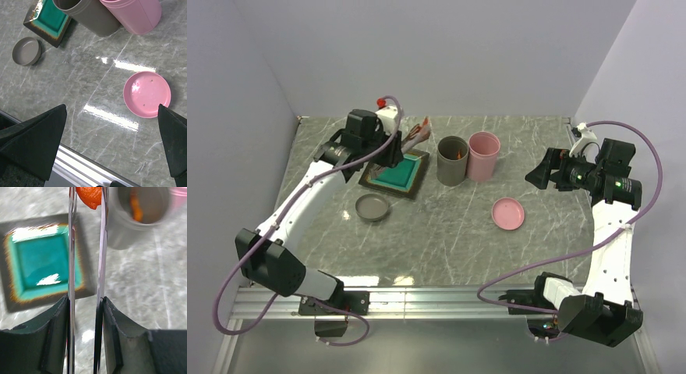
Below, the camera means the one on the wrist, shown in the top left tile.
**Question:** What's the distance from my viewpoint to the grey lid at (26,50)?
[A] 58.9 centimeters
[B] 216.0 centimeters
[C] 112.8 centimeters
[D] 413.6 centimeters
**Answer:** [A]

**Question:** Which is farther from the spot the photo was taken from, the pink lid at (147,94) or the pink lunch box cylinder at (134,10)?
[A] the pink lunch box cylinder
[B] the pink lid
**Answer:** [B]

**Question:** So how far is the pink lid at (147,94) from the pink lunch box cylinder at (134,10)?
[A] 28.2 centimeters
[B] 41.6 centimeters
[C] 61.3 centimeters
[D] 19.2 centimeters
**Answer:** [D]

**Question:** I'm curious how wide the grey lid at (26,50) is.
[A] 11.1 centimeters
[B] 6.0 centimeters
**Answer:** [A]

